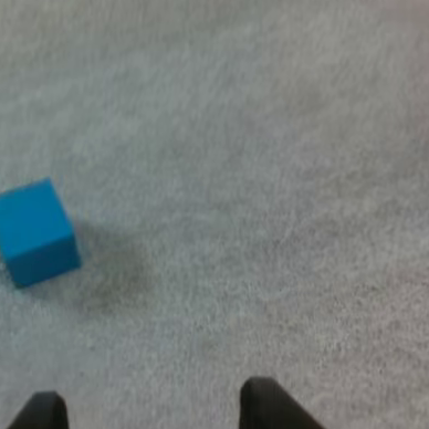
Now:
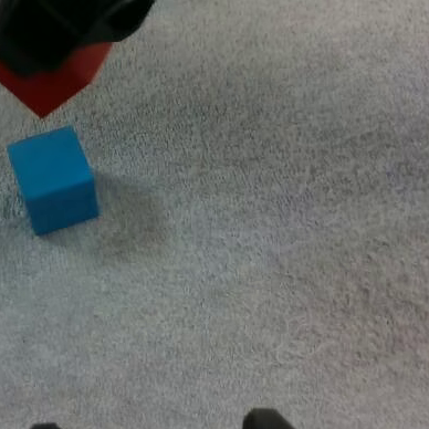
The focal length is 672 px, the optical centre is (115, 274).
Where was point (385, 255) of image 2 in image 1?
[375, 301]
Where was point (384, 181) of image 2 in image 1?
[371, 222]
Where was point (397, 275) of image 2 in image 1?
[388, 321]
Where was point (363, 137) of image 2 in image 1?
[348, 176]
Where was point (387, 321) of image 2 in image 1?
[380, 370]
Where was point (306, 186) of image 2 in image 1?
[292, 229]
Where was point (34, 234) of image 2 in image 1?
[15, 288]
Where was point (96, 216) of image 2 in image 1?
[78, 266]
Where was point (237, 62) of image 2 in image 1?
[216, 101]
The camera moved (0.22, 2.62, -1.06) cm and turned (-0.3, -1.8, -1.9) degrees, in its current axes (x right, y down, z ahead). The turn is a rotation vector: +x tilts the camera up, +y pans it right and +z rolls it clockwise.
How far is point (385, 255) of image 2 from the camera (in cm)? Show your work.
Match in image 1: (375, 301)
Lens distortion: small
Without the rotation = (375, 301) rotated by (0.3, 1.8, 1.9) degrees = (399, 307)
Shift in y = 307 − 255 = 52 px
Pixels from centre = 307 − 274 = 33 px
Depth = (focal length × move down − pixels from centre × move ahead) / shift = (672 × 2.62 − 33 × (-1.06)) / 52 = (1760.64 − (-34.98)) / 52 = 1795.62 / 52 = 34.5 cm
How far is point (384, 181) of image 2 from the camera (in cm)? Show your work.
Match in image 1: (371, 222)
Lens distortion: small
Without the rotation = (371, 222) rotated by (0.3, 1.8, 1.9) degrees = (397, 227)
Shift in y = 227 − 181 = 46 px
Pixels from centre = 227 − 274 = -47 px
Depth = (focal length × move down − pixels from centre × move ahead) / shift = (672 × 2.62 − (-47) × (-1.06)) / 46 = (1760.64 − 49.82) / 46 = 1710.82 / 46 = 37.2 cm
